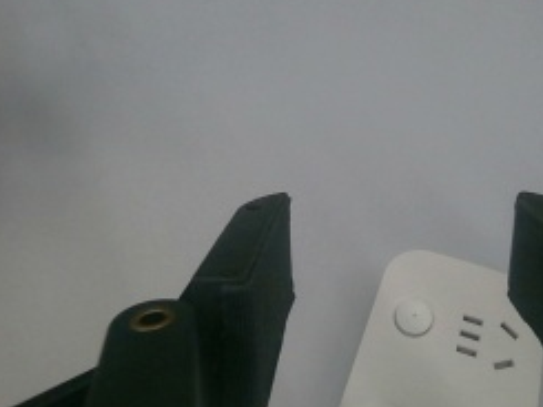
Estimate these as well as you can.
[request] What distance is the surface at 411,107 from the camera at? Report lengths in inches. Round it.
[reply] Approximately 11 in
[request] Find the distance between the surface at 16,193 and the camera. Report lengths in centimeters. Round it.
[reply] Approximately 27 cm
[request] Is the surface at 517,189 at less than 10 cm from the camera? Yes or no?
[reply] No
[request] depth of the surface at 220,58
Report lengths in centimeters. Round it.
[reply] Approximately 32 cm
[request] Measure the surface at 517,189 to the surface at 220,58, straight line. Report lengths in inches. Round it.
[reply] Approximately 8 in
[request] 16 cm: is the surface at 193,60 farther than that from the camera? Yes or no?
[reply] Yes
